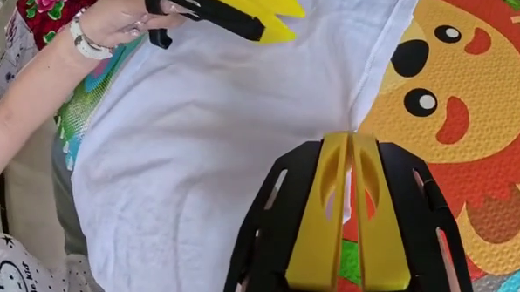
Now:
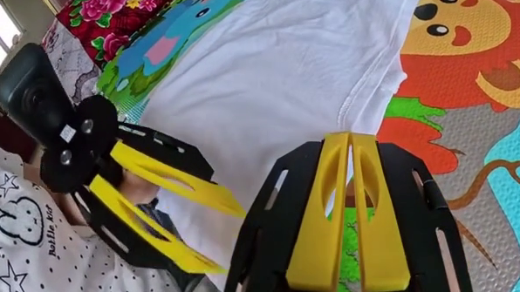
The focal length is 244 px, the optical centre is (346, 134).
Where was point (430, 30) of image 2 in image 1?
[409, 98]
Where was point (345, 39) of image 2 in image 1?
[281, 103]
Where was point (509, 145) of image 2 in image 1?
out of view
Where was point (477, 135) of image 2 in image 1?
out of view
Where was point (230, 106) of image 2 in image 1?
[144, 189]
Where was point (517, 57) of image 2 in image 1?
out of view
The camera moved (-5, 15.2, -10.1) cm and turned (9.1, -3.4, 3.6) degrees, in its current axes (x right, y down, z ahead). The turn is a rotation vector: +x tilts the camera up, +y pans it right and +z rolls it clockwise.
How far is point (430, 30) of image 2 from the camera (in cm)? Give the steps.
In image 1: (409, 98)
Lens distortion: too large to triangulate
Estimated depth ≈ 33.2 cm
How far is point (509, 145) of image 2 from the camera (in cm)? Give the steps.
In image 1: out of view, so can't triangulate
Estimated depth ≈ 21.1 cm
